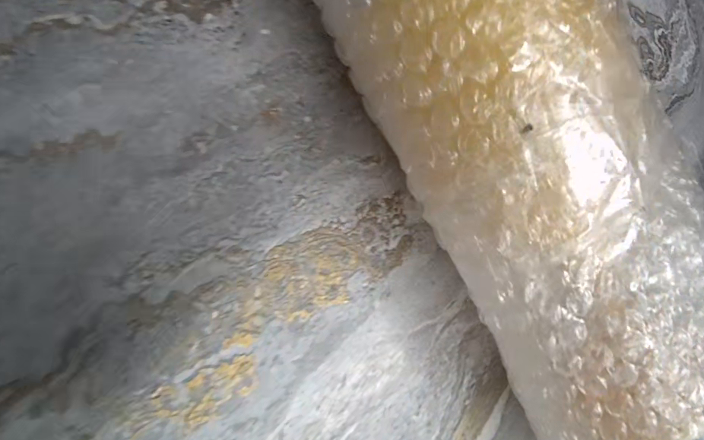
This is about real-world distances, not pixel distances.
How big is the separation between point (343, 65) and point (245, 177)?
53 mm

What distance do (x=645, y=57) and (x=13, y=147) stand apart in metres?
0.291

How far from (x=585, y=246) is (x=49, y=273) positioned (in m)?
0.150

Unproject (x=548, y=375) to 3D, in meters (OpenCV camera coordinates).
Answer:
(0.067, 0.050, 0.166)

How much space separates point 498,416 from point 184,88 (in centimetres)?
16.6

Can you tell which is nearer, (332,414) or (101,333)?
(101,333)

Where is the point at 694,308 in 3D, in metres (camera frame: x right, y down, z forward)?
(0.114, 0.028, 0.150)

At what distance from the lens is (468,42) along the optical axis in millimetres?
143

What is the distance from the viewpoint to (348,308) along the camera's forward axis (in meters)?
0.191

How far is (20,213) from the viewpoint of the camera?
159mm

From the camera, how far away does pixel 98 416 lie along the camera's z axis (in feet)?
0.534

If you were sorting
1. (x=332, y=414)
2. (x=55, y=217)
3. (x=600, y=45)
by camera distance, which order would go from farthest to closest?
(x=332, y=414) → (x=55, y=217) → (x=600, y=45)

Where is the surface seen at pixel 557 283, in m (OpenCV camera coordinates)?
(0.066, 0.019, 0.155)

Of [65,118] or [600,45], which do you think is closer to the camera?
[600,45]

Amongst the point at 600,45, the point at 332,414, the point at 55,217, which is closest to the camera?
the point at 600,45

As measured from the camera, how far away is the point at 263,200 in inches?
7.17

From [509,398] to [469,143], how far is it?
0.119 m

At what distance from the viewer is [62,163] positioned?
6.42 inches

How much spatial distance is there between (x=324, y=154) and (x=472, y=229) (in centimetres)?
6.1

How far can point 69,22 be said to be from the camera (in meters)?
0.166

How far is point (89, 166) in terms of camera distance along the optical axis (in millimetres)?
166

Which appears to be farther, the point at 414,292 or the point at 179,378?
the point at 414,292

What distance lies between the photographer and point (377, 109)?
0.173 m
